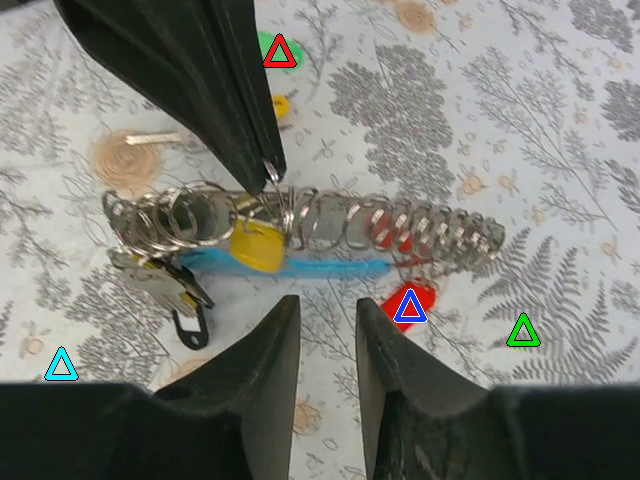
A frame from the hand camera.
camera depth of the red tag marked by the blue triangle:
28 centimetres.
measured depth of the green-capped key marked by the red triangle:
32 centimetres.
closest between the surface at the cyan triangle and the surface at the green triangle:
The surface at the cyan triangle.
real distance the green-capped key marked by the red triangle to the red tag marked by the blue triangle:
19 centimetres.
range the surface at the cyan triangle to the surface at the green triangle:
27 centimetres.
